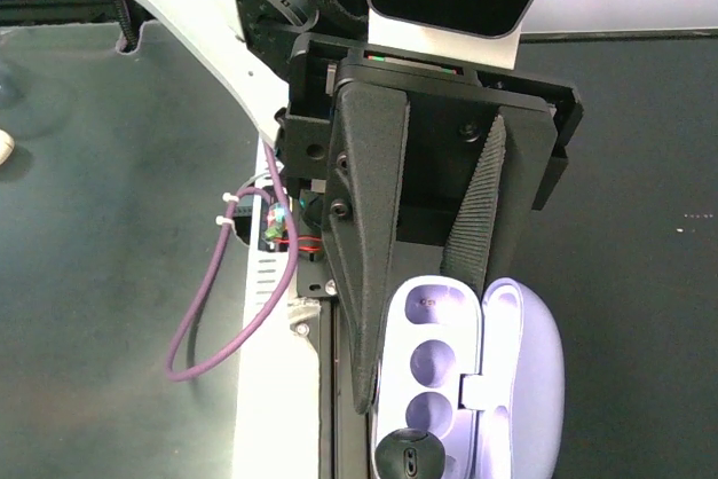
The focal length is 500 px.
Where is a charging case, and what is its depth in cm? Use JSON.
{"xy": [471, 370], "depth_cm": 14.0}
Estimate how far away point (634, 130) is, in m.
0.56
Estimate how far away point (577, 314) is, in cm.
46.9
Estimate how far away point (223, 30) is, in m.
0.36
